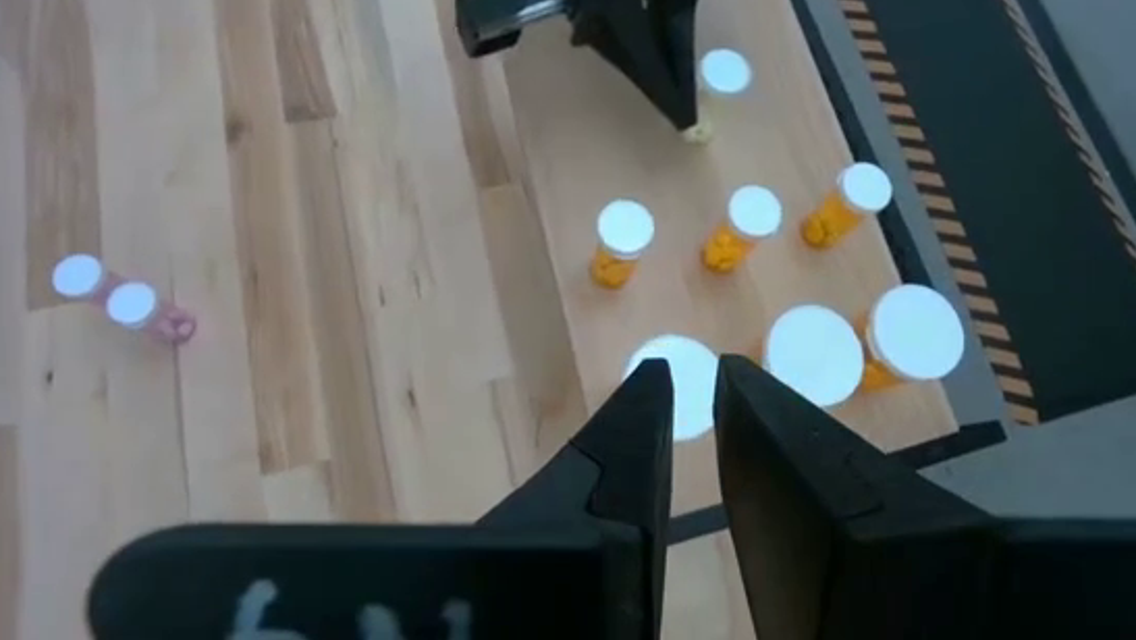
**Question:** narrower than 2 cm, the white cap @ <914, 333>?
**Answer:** No.

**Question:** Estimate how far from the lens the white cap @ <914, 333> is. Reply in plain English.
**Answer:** The z-distance from the camera to the white cap @ <914, 333> is 12.2 in.

